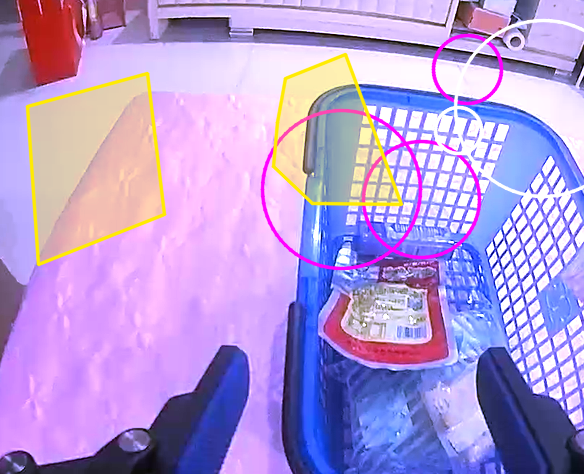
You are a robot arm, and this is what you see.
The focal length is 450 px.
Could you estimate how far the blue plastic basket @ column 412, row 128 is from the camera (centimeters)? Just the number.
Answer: 29.6
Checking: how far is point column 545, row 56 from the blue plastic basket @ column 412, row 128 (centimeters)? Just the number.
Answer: 157.9
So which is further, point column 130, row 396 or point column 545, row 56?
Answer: point column 545, row 56
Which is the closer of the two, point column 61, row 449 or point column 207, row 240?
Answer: point column 61, row 449
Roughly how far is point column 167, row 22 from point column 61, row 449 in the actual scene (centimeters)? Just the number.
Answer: 165.3
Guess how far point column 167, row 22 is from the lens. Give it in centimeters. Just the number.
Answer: 153.6
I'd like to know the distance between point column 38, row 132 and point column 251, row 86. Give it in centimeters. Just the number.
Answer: 67.4
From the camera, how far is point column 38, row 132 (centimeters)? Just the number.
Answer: 115.2
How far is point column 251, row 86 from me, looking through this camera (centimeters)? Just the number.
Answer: 129.1
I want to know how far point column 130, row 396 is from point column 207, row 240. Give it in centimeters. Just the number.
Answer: 13.9
